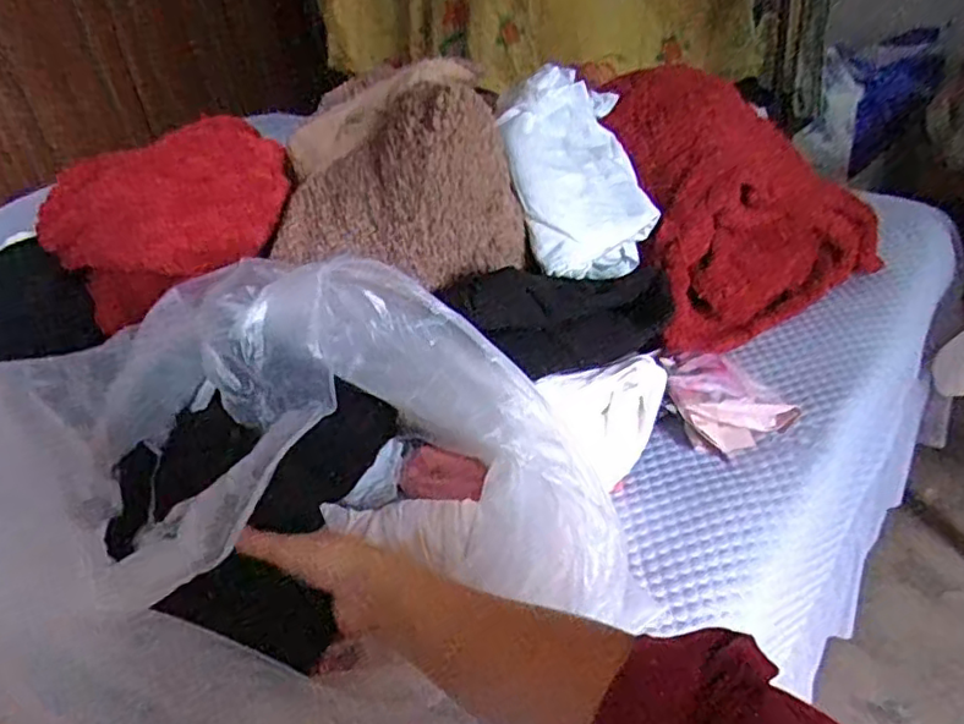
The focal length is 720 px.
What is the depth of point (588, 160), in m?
0.75
